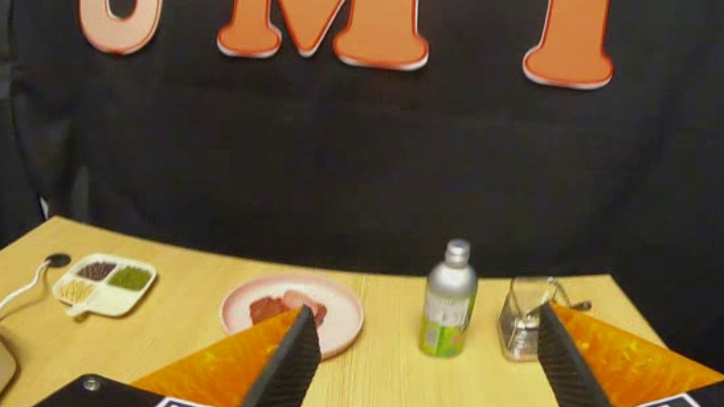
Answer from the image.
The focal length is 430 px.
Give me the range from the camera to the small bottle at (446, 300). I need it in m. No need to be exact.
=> about 0.48 meters
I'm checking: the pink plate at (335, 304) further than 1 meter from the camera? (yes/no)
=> no
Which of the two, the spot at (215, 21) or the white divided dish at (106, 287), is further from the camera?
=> the spot at (215, 21)
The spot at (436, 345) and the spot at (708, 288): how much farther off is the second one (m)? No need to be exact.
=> about 0.19 meters
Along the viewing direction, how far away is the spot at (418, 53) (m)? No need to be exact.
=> about 0.64 meters
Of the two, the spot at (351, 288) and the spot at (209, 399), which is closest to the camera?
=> the spot at (209, 399)
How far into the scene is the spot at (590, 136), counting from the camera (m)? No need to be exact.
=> about 0.64 meters
